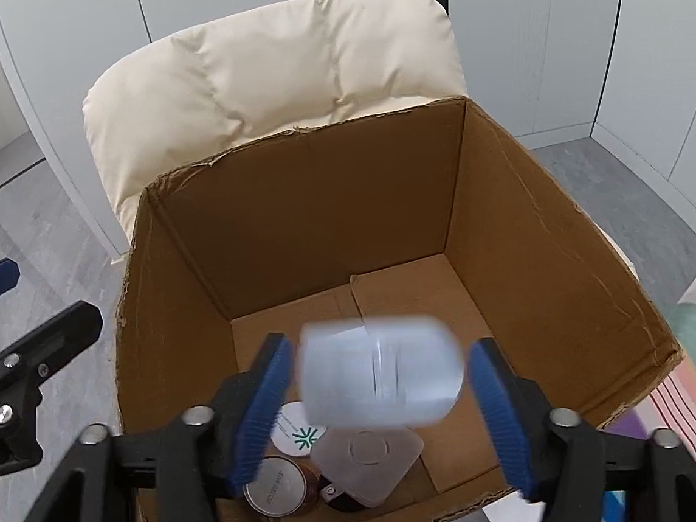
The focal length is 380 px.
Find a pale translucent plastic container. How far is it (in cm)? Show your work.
Position in the image: (382, 375)
Edge pixels: (297, 374), (464, 371)
Span in the image = √((464 − 297)² + (374 − 371)²) = 167 px
Actual span ≈ 5.2 cm
Distance from the camera = focal length × actual span ÷ span in the image = 380 × 5.2 ÷ 167 = 11.8 cm
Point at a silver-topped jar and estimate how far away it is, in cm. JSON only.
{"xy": [276, 484], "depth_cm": 24.9}
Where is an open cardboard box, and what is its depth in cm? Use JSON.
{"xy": [558, 229], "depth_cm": 24.9}
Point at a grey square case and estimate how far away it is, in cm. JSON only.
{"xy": [370, 457], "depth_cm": 28.4}
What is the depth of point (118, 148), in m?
0.35
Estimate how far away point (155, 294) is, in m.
0.24
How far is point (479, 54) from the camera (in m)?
0.98
